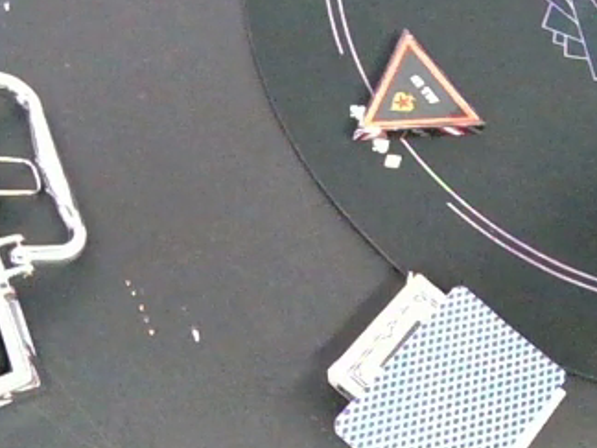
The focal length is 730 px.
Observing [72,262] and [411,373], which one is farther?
[72,262]

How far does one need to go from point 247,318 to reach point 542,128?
188mm

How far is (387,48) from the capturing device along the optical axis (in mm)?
404

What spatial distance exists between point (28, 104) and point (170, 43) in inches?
3.11

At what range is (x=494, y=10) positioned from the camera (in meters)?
0.417

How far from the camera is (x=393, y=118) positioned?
376mm

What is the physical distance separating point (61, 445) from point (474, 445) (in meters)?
0.181

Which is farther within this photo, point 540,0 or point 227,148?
point 540,0

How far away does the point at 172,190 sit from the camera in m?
0.369

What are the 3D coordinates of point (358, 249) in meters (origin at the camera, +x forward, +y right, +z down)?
(0.361, 0.030, 0.013)

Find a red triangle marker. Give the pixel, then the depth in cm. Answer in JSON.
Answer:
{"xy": [419, 89], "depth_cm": 38.3}

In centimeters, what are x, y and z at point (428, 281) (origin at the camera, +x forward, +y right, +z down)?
(33.6, 6.1, 2.7)

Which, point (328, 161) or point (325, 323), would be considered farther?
point (328, 161)

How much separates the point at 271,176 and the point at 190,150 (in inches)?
1.68

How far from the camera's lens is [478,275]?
35.6 cm

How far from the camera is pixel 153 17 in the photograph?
406mm

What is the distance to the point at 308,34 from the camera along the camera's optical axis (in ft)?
1.328

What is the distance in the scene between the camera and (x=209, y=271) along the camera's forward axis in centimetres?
35.4
